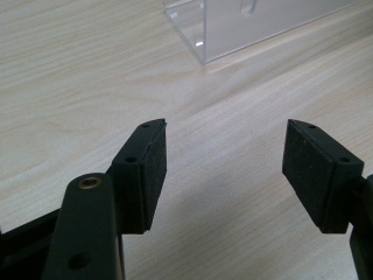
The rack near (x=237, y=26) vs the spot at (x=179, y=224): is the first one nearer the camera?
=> no
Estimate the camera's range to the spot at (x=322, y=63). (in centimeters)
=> 17
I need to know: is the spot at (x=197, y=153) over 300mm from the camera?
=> no
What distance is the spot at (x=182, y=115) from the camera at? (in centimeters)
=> 15
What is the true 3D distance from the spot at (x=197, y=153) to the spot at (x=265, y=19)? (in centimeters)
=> 10
